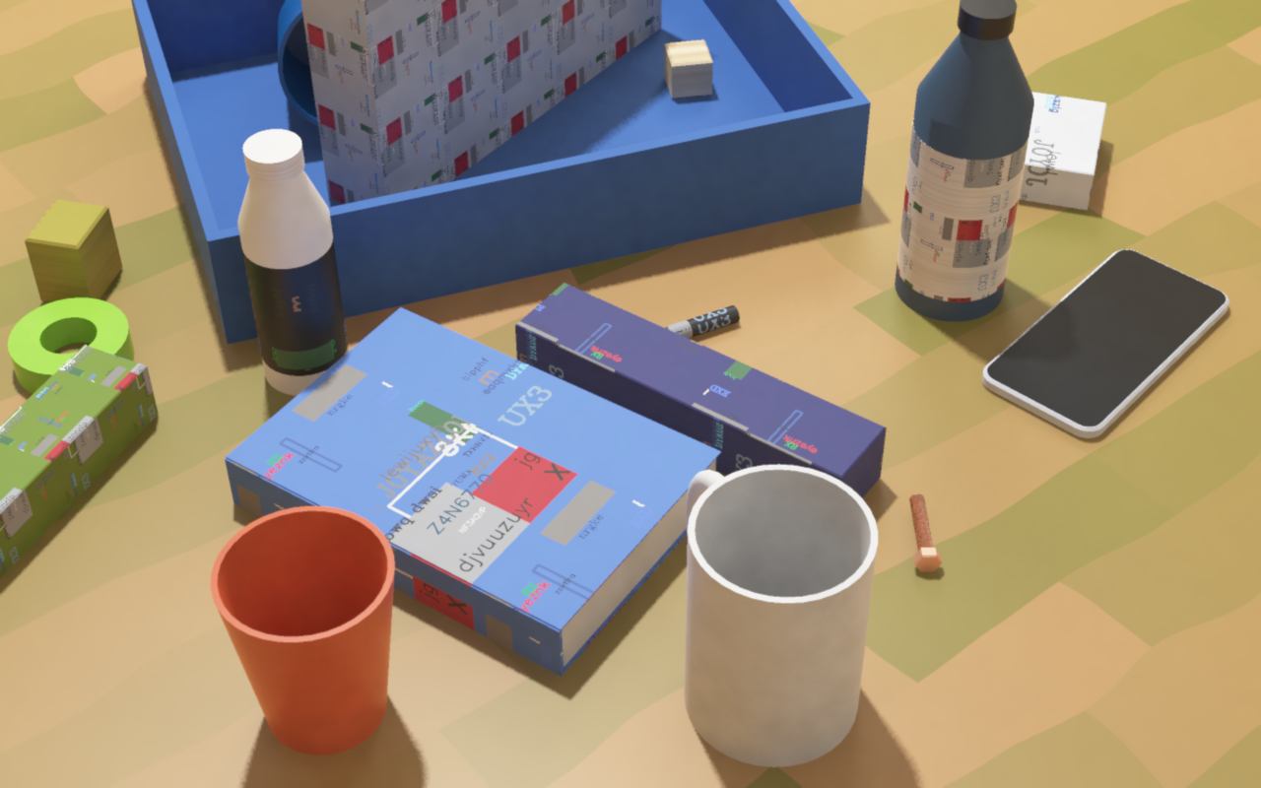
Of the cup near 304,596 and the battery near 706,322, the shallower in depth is the cup.
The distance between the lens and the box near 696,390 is 101.3 centimeters.
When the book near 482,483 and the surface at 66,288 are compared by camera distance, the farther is the surface at 66,288.
